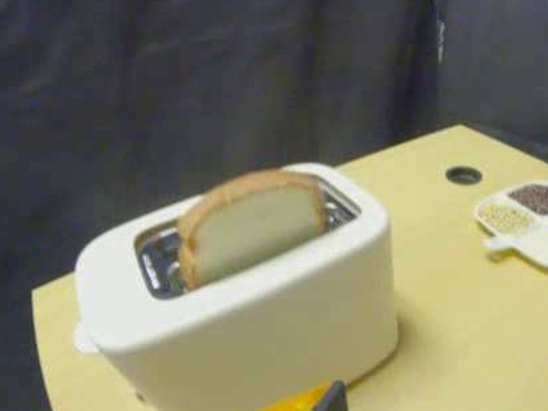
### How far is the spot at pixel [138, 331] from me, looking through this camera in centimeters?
24.2 centimeters

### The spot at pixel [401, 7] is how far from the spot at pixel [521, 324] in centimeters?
72.0 centimeters

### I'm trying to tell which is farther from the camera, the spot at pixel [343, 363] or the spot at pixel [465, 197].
the spot at pixel [465, 197]

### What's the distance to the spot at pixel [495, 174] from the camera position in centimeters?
59.9 centimeters

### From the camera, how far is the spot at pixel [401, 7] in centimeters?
77.3 centimeters

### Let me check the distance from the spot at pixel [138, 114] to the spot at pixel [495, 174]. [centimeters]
61.6 centimeters

